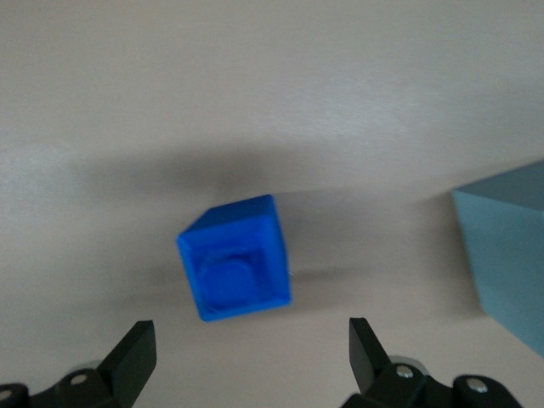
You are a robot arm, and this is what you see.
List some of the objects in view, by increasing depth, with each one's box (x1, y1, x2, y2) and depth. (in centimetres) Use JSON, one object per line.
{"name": "blue plastic cube", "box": [177, 195, 291, 321], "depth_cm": 15.4}
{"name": "blue plastic cube", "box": [453, 162, 544, 357], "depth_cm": 17.2}

